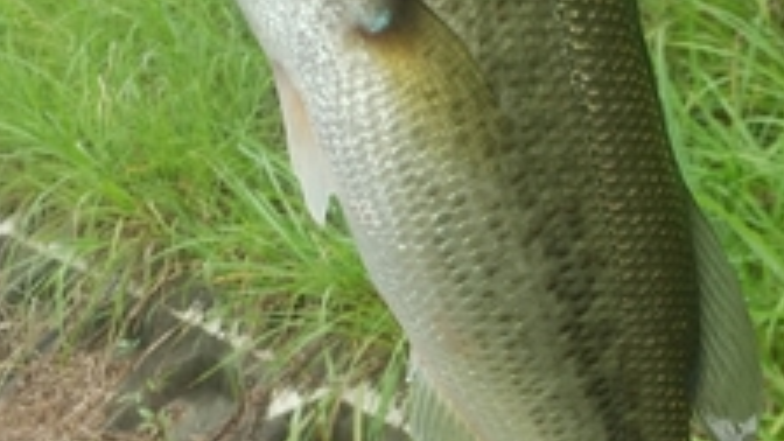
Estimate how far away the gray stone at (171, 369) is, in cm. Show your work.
Edges: (109, 403), (232, 402)
Physical size ≈ 5.6 cm
Apparent size = √((232 - 109)² + (403 - 402)²) = 123 px
Focal length ≈ 1160 px
Depth = focal length × physical size / apparent size = 1160 × 5.6 / 123 = 52.8 cm
